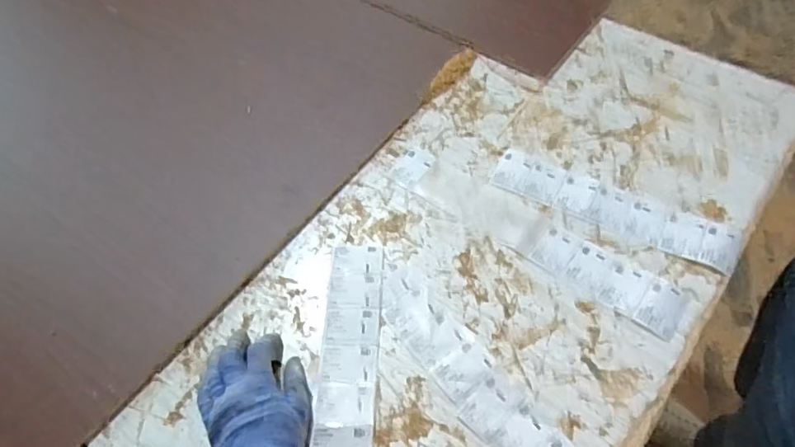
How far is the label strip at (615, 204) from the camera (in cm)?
65.7
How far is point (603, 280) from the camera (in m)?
0.612
